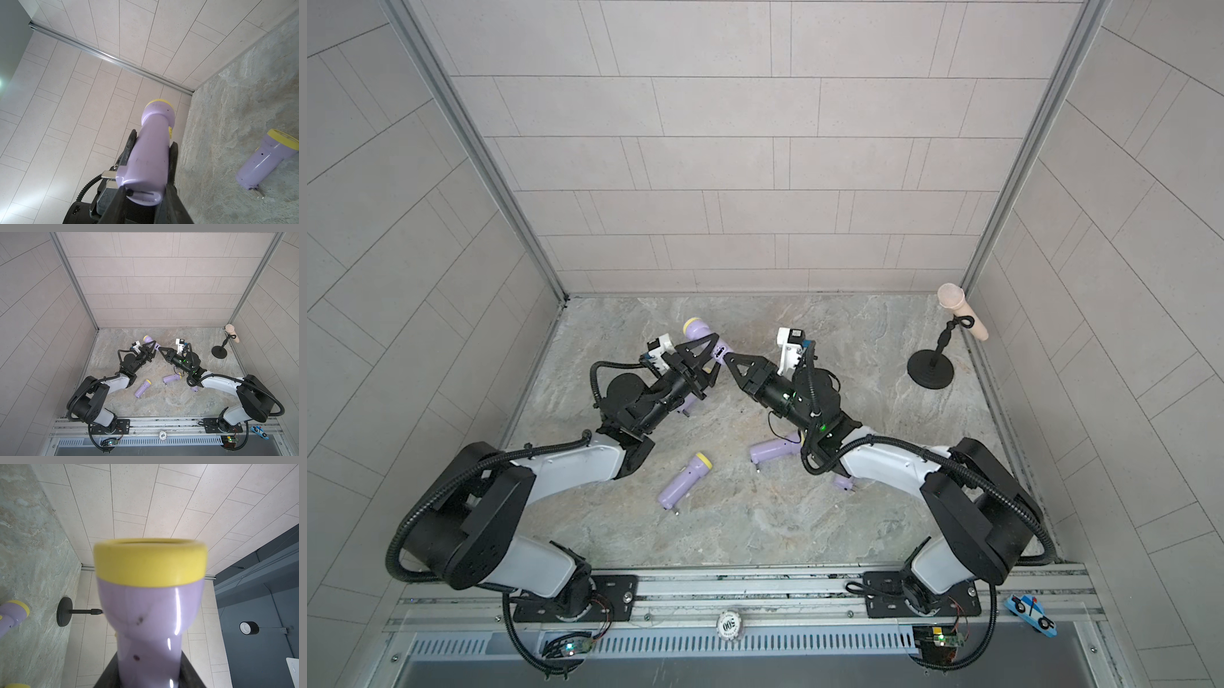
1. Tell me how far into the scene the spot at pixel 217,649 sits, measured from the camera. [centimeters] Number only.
79.0
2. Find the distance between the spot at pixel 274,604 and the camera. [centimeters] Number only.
224.7
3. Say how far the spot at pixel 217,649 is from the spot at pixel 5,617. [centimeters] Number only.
98.1
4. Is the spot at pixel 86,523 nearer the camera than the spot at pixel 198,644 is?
yep
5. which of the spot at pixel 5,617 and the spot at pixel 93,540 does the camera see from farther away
spot at pixel 93,540
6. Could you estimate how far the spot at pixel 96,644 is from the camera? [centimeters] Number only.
64.8
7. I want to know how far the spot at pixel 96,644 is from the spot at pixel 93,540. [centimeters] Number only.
49.9
